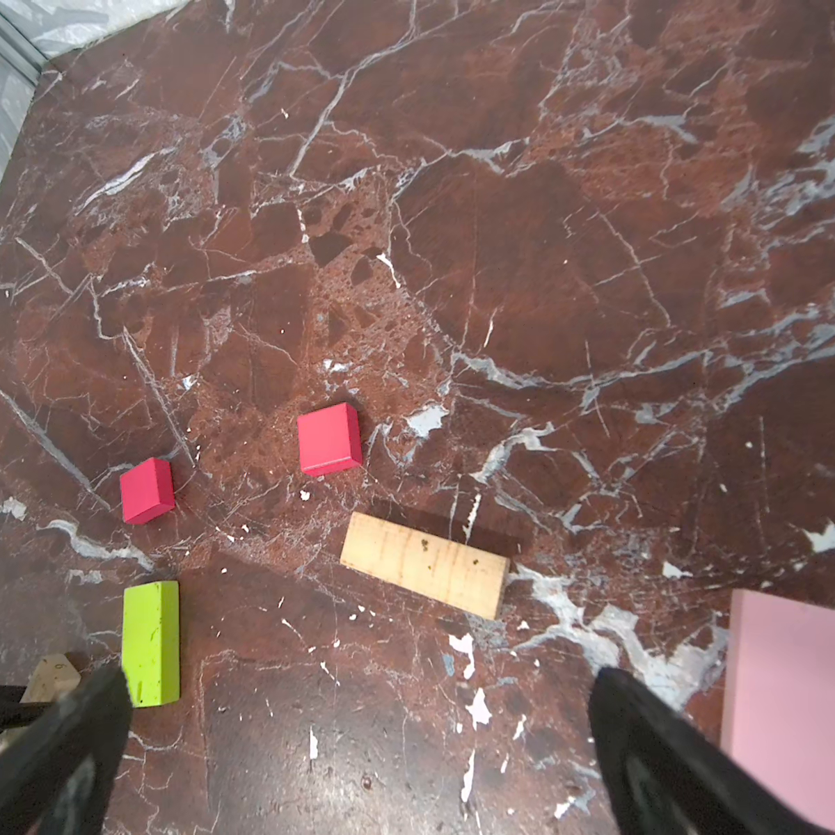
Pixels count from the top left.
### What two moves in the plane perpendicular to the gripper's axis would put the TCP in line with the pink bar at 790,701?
14.2 cm to the right, then 5.6 cm down

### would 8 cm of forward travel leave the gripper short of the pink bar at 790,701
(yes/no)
No

